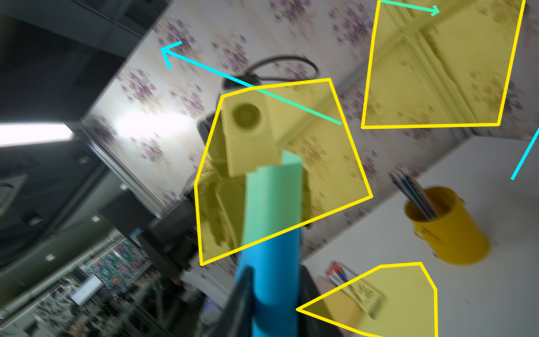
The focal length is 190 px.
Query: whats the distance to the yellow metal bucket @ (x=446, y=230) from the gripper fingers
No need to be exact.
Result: 0.42m
